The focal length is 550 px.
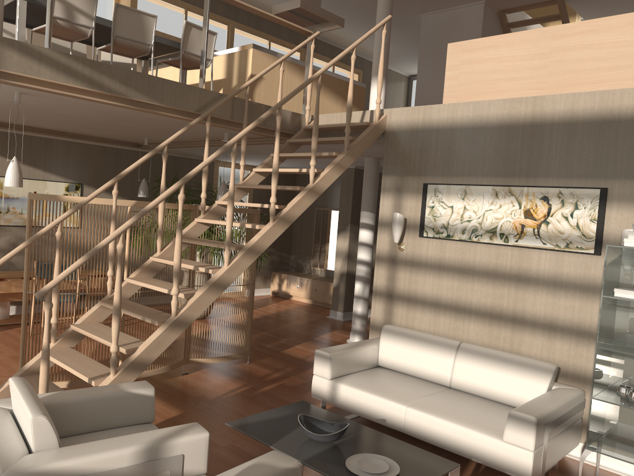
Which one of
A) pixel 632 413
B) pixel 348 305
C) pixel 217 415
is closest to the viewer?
pixel 632 413

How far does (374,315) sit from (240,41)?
242 inches

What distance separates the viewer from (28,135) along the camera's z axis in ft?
23.6

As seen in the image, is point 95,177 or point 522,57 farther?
point 95,177

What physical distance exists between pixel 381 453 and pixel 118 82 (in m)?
3.40

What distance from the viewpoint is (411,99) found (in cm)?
1328

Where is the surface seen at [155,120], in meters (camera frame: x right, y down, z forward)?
(-1.68, -1.22, 5.70)

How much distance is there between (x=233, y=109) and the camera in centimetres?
526

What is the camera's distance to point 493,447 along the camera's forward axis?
3.34 m

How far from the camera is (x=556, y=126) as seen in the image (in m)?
4.20

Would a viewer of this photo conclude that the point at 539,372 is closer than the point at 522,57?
Yes

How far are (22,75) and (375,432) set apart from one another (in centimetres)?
345

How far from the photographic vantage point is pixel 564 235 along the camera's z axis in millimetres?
4138

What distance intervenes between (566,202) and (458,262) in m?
1.02

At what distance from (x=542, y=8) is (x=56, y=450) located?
13093 mm

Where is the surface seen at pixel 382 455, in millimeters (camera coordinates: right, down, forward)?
(376, 1250, 3163)

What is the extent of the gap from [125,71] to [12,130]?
347 centimetres

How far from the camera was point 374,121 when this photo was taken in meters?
5.24

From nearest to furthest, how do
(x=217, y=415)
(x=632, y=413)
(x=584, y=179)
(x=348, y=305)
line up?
(x=632, y=413), (x=584, y=179), (x=217, y=415), (x=348, y=305)

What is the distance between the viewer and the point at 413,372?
444 centimetres

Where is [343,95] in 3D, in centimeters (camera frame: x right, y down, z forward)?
(38, -206, 793)

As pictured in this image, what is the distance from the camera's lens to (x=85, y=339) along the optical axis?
631cm
